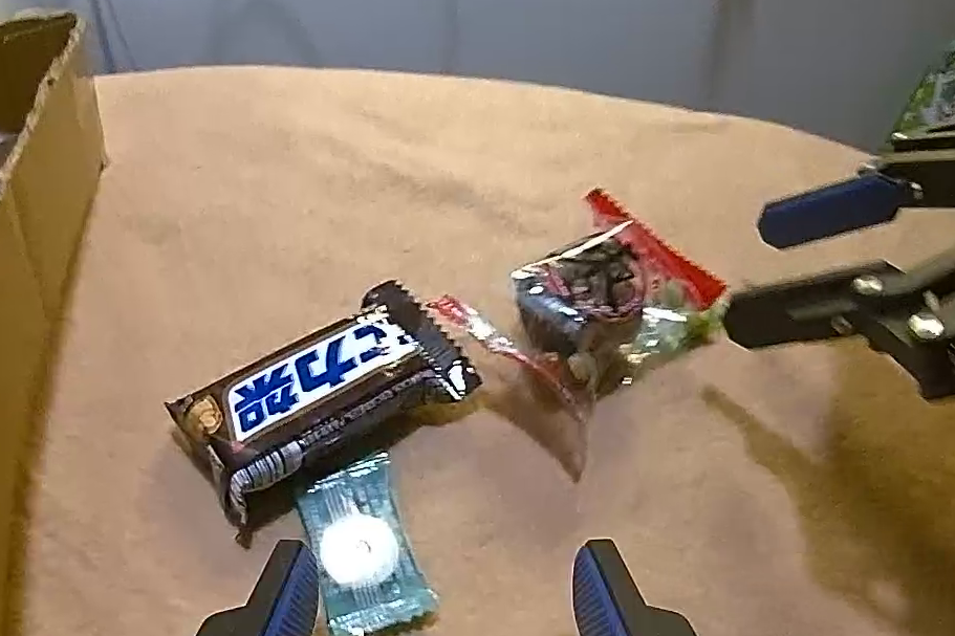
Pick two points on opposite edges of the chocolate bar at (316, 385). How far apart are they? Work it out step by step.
True size ~ 3.0 cm
Edge pixels: (292, 342), (352, 446)
Size in pixels = sqrt((352 - 292)**2 + (446 - 342)**2) = 120 px
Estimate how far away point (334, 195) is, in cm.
22.1
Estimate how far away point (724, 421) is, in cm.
19.2
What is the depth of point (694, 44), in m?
0.673
